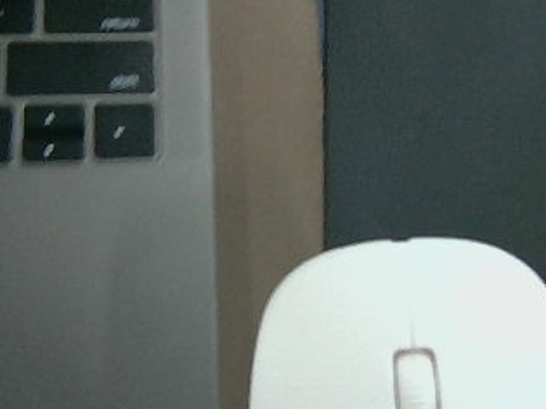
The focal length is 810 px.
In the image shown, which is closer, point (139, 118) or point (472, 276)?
point (472, 276)

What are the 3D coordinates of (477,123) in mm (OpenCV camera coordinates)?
(64, -25, 246)

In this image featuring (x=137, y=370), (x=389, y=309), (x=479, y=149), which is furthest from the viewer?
(x=479, y=149)

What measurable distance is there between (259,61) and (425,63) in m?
0.052

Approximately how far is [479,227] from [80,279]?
4.54 inches

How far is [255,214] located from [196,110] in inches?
1.39

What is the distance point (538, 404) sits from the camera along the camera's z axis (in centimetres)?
12.4

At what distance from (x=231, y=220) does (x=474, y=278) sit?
111 mm

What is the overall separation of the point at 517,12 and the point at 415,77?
42 mm

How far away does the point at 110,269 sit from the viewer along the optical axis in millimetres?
230

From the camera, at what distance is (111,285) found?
0.229 meters

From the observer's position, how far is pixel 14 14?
247 millimetres

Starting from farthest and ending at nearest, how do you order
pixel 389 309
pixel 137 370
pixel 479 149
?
pixel 479 149
pixel 137 370
pixel 389 309

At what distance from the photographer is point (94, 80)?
0.243m

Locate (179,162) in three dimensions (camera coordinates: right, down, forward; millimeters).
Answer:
(-27, -12, 239)

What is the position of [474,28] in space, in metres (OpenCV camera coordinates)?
(0.064, -0.057, 0.255)

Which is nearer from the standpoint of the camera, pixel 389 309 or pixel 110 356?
pixel 389 309

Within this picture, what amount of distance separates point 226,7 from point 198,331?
10.0cm

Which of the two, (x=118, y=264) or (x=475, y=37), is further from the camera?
(x=475, y=37)

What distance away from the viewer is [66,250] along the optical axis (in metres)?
0.231

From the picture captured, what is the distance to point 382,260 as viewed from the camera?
13.9 centimetres

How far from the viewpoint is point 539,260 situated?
23.5cm

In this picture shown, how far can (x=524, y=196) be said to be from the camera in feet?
0.789
